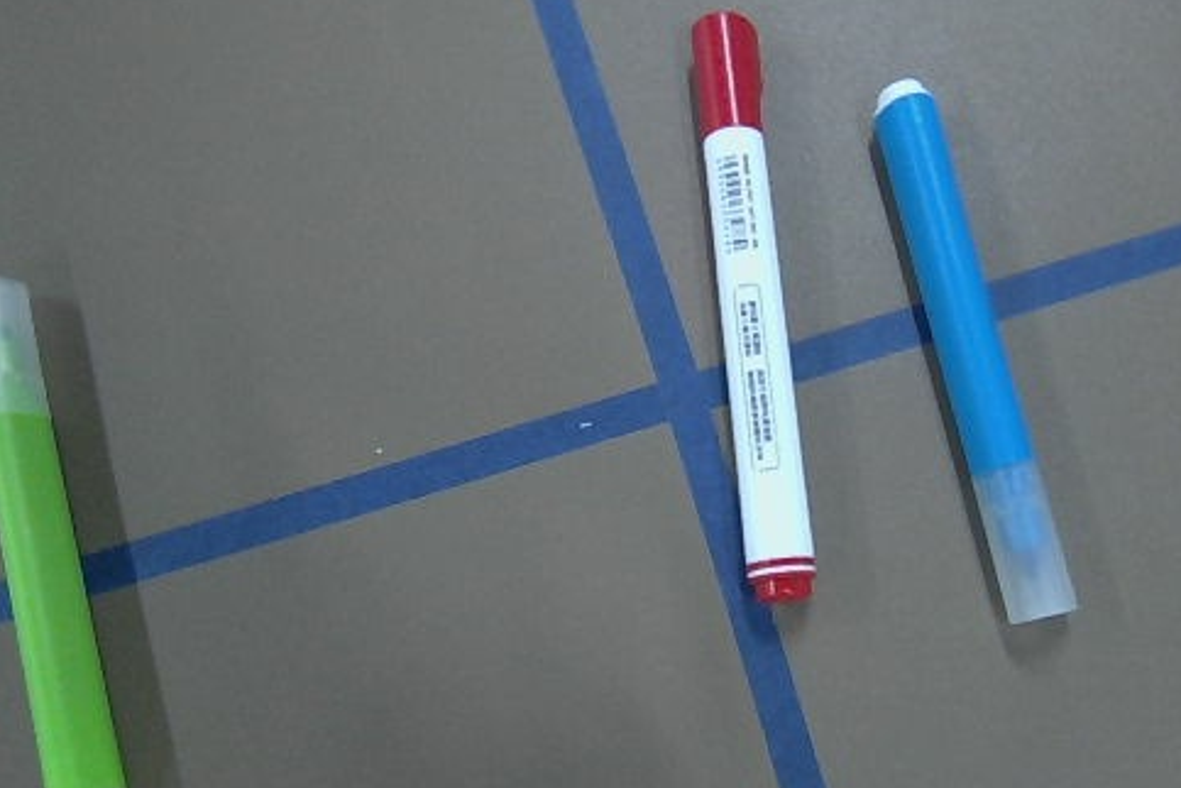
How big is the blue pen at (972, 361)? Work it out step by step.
Actual size ≈ 13.1 cm
Edge pixels: (894, 84), (1044, 614)
Size in pixels = √((1044 - 894)² + (614 - 84)²) = 551 px
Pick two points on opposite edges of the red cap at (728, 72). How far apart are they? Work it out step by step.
Actual size ≈ 1.6 cm
Edge pixels: (695, 76), (758, 70)
Size in pixels = √((758 - 695)² + (76 - 70)²) = 63 px
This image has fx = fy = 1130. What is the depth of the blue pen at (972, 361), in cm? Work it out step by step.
Distance = focal length · actual size / size in pixels = 1130 · 13.1 / 551 = 26.9 cm
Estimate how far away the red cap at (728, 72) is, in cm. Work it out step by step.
Distance = focal length · actual size / size in pixels = 1130 · 1.6 / 63 = 28.7 cm
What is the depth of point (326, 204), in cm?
28.5
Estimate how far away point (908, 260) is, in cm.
27.9
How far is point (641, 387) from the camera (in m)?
0.275
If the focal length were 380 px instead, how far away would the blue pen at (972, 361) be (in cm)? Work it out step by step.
Distance = focal length · actual size / size in pixels = 380 · 13.1 / 551 = 9.0 cm
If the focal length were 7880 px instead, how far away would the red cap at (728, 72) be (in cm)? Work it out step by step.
Distance = focal length · actual size / size in pixels = 7880 · 1.6 / 63 = 200.1 cm
